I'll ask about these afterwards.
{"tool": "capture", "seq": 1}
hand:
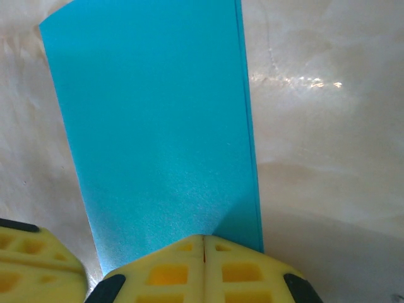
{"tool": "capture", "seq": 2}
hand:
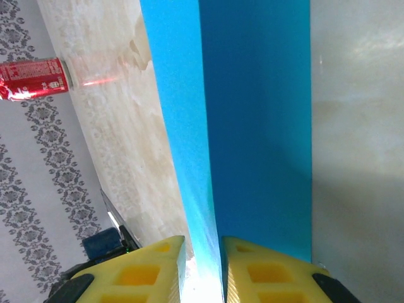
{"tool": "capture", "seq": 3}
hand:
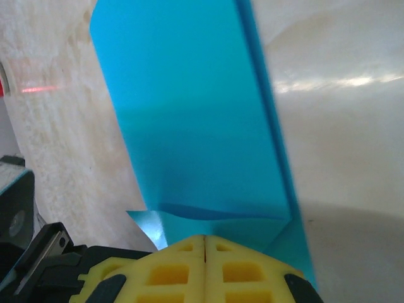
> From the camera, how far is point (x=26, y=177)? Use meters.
That's 0.096 meters.
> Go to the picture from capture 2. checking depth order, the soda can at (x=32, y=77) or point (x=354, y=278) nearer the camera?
Point (x=354, y=278) is in front.
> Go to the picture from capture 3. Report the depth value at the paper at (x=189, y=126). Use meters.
Its depth is about 0.103 meters.
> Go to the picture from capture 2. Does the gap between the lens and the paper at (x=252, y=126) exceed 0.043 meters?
Yes
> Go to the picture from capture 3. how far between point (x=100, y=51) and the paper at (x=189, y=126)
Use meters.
I'd say 0.083 meters.
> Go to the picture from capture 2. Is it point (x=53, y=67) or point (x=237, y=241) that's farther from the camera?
point (x=53, y=67)
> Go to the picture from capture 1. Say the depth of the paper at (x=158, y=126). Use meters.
0.091 meters, roughly.
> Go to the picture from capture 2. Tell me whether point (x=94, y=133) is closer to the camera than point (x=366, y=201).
No
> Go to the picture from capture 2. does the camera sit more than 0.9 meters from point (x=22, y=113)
No
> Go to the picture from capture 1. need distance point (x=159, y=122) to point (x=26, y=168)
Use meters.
Straight line: 0.147 meters.
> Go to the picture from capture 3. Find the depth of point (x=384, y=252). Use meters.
0.062 meters.
